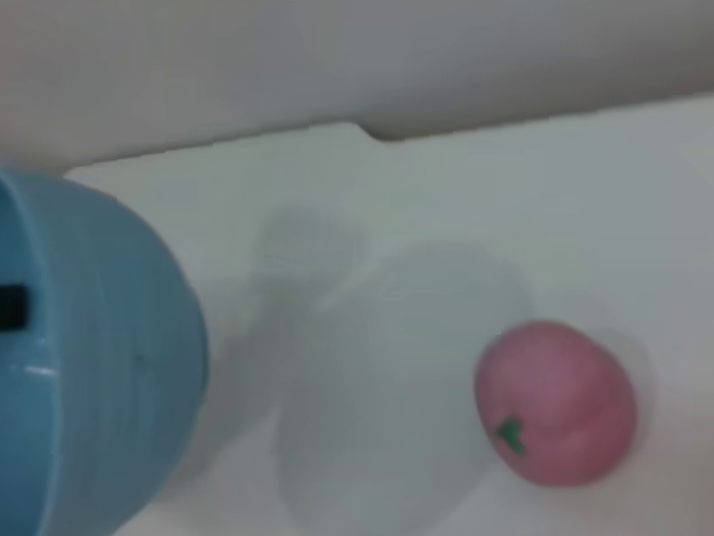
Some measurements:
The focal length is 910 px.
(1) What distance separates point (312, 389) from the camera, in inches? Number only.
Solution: 18.9
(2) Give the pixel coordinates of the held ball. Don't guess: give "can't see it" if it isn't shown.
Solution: can't see it
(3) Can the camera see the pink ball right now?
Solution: Yes.
